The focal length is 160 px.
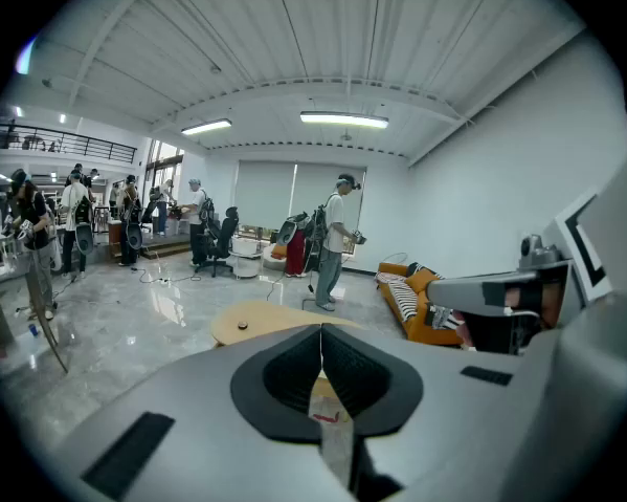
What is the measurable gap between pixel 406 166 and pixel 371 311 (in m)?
3.488

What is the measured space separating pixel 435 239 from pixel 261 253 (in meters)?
2.905

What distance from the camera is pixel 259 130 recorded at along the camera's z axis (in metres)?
2.842

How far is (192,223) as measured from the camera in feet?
7.727

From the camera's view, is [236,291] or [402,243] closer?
[236,291]

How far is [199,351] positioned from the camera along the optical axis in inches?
38.90

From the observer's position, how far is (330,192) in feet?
12.538

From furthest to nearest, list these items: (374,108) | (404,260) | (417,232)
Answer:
(404,260)
(417,232)
(374,108)

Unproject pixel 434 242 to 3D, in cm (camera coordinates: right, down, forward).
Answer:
(193.7, -12.9, 212.6)

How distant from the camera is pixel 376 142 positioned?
9.097 ft

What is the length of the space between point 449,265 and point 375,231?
2058 mm

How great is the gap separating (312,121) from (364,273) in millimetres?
3319

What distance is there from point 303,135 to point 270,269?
3.006 m

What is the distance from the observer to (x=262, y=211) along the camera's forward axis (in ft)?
13.513

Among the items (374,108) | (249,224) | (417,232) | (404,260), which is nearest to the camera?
(374,108)

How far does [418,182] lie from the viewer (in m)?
2.836

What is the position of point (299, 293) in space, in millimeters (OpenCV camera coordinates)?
(-209, 655, 2351)

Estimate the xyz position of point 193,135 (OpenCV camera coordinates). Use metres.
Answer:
(-3.002, -2.820, 2.812)

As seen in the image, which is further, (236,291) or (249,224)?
(249,224)

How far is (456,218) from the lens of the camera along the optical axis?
1.626 m

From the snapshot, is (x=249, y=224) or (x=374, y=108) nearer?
(x=374, y=108)

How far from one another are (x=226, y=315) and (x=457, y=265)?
2.431 m

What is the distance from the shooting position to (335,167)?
12.189ft
